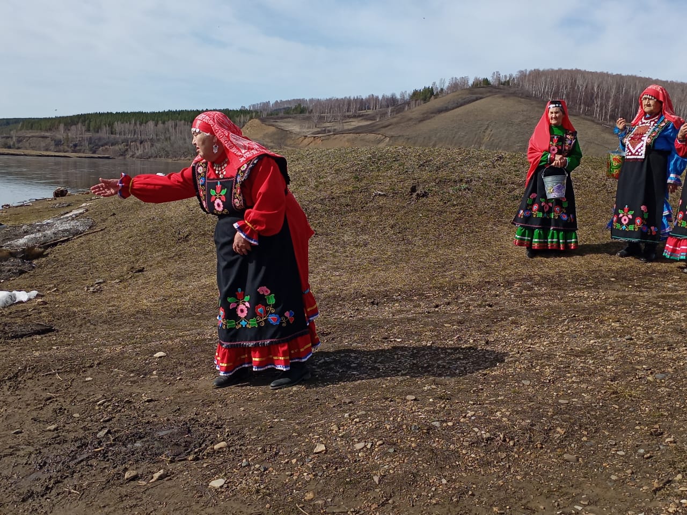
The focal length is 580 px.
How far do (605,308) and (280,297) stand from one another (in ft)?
11.1

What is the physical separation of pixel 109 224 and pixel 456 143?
51603 mm

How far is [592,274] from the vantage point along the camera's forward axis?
7.12 meters

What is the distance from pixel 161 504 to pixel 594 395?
2.73m

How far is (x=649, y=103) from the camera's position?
7.09m

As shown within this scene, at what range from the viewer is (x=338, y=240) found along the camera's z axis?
962 centimetres

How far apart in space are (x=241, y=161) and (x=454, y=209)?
6.98 m

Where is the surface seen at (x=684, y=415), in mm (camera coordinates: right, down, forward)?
(2013, 934, 3406)

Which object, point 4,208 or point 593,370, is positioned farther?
point 4,208

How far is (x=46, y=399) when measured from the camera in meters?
4.43

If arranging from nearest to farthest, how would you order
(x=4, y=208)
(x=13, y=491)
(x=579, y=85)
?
(x=13, y=491) → (x=4, y=208) → (x=579, y=85)

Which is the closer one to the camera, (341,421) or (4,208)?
(341,421)

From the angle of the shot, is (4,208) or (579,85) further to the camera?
(579,85)

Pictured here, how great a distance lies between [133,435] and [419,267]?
16.6 ft

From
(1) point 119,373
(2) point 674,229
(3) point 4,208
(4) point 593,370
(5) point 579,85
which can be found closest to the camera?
(4) point 593,370

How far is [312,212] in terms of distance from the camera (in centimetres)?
1112

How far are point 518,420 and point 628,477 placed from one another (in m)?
0.70

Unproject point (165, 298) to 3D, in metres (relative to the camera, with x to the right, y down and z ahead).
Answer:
(-2.28, 0.53, 7.38)

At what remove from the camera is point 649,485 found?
111 inches

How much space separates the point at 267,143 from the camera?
76.5 metres

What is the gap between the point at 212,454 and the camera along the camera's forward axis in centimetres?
346

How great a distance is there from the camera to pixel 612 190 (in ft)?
37.0

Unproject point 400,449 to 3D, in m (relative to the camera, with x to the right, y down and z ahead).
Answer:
(0.32, 1.09, 3.27)
